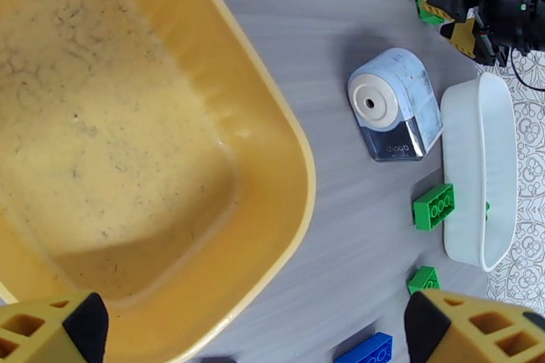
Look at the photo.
**Question:** Suppose the photo is turned upside down. Does the blue lego at (367, 357) end up nearer the top than the stray green lego at (433, 207)? Format: JSON
**Answer:** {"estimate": "yes"}

**Question:** If the stray green lego at (433, 207) were pushed a little toward the right edge of the frame, would it get farther from the centre? Format: JSON
**Answer:** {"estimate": "yes"}

**Question:** Suppose the wrist-camera picture is spun 180 degrees. Of the stray green lego at (433, 207) or the blue lego at (367, 357), which ends up closer to the image's bottom? Format: JSON
**Answer:** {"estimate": "the stray green lego"}

**Question:** Suppose the yellow tray at (102, 139) and a cup placed at the exact middle of the image trade positions. Which way does the yellow tray at (102, 139) travel, left or right? Format: JSON
**Answer:** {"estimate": "right"}

